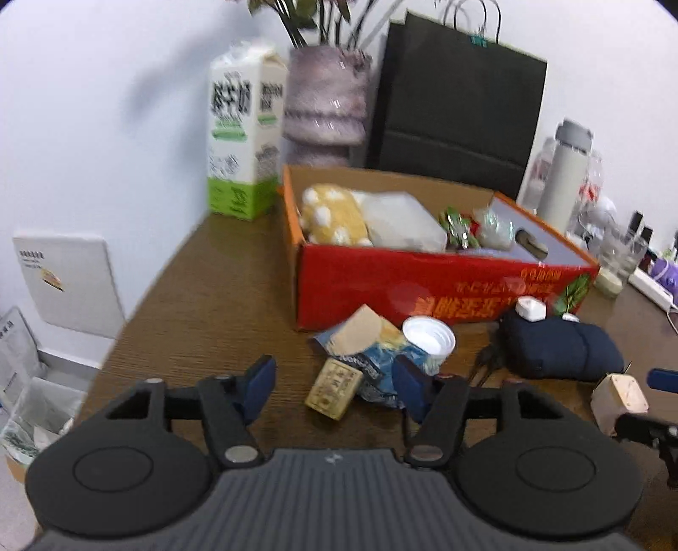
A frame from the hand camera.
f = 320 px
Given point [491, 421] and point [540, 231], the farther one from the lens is point [540, 231].
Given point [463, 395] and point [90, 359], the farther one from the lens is point [90, 359].
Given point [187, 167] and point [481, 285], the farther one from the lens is point [187, 167].
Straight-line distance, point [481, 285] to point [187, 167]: 555 millimeters.
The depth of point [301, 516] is 42 millimeters.
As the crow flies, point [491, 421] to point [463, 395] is 124 millimeters.
